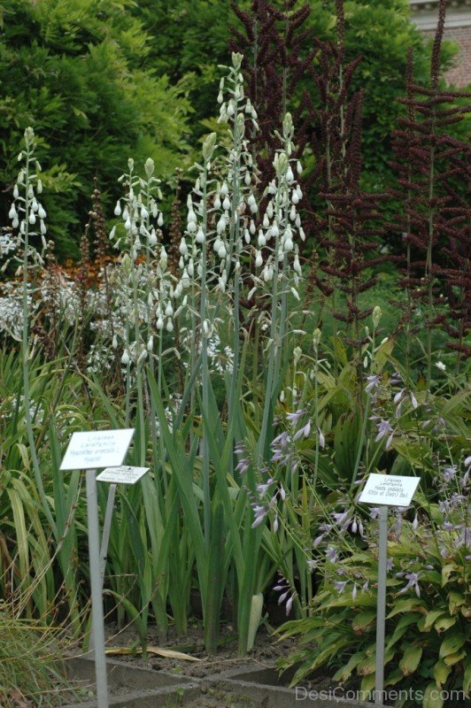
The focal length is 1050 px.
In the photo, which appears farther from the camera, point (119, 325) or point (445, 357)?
point (445, 357)

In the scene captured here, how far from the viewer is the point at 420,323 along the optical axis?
8055 millimetres

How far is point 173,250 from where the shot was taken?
6109 millimetres

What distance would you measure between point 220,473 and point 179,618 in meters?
0.73

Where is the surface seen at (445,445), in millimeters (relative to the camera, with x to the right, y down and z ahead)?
(1017, 443, 5055)

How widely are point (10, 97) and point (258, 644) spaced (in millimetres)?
5917

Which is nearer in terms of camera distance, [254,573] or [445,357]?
[254,573]

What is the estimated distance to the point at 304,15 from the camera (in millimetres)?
6008

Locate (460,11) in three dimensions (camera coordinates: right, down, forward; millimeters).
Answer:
(5305, -8056, 24609)

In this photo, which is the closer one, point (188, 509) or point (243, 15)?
point (188, 509)

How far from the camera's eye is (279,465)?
4.30 meters

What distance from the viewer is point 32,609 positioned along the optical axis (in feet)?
15.2

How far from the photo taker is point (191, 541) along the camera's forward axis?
4.38m

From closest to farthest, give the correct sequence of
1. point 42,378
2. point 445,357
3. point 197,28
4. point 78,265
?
1. point 42,378
2. point 445,357
3. point 78,265
4. point 197,28

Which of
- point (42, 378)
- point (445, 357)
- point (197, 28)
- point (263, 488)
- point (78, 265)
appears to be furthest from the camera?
point (197, 28)

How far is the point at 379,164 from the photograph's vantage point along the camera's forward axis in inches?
598

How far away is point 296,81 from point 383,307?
3051mm

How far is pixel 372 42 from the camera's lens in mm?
14938

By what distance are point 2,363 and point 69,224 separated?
3975 mm

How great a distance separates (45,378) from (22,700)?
2.01 metres

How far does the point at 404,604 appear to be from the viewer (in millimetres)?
3771

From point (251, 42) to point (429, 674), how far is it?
3.79 metres

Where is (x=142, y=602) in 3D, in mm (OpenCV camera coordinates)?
(-386, 1037, 4363)
